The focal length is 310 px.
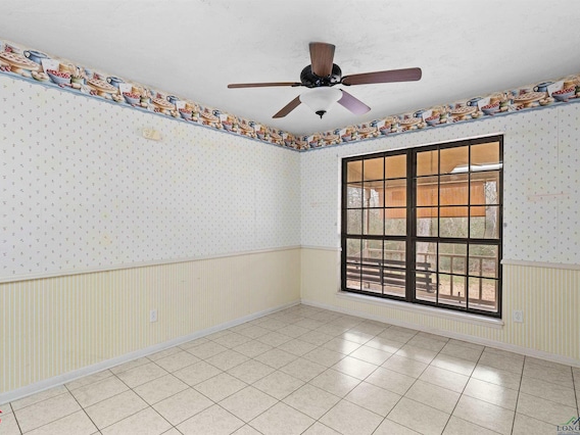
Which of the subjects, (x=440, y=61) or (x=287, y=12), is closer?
(x=287, y=12)

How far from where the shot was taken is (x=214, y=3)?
191 cm

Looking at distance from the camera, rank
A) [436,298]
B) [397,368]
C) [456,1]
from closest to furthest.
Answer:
[456,1] < [397,368] < [436,298]

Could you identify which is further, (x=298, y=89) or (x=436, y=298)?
(x=436, y=298)

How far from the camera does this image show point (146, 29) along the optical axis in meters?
2.14

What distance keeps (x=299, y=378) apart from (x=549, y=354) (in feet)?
8.27

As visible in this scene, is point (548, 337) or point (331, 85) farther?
point (548, 337)

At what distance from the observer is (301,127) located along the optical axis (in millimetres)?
4614

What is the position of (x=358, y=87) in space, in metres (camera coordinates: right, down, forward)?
(0.70, -1.33, 3.17)

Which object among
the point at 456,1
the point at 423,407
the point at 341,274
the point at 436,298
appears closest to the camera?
the point at 456,1

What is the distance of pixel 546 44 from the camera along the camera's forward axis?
2.43 m

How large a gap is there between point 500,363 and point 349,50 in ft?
10.6

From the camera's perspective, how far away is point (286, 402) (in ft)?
7.75

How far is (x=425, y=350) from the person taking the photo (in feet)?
11.0

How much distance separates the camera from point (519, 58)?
2.65 meters

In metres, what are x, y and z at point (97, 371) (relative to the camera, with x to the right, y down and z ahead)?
(-1.77, 1.41, 2.73)

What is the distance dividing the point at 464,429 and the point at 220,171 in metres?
3.38

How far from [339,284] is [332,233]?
0.79 m

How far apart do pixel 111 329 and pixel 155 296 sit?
502mm

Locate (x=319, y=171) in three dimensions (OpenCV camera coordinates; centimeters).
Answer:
(46, -75, 495)

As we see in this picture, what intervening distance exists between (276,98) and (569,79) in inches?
111

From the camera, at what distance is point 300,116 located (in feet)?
13.5

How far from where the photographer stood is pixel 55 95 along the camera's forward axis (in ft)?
8.20
